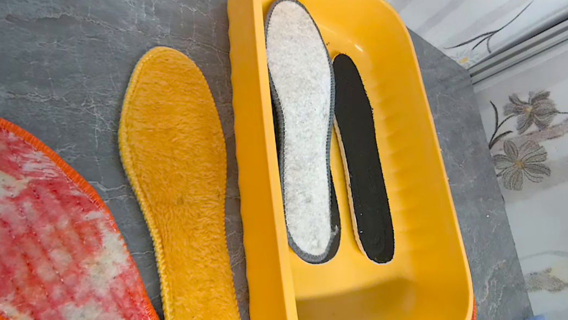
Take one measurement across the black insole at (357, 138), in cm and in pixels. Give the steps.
Actual size ≈ 22.6 cm
Endpoints: (342, 54), (380, 262)
Size in pixels = √((380 - 342)² + (262 - 54)²) = 211 px
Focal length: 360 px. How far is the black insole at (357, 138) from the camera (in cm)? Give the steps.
Depth = focal length × actual size / size in pixels = 360 × 22.6 / 211 = 38.6 cm
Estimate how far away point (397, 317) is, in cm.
36.0
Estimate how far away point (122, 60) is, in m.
0.27
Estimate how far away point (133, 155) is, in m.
0.24
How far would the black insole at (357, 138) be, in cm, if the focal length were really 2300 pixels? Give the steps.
Depth = focal length × actual size / size in pixels = 2300 × 22.6 / 211 = 246.4 cm
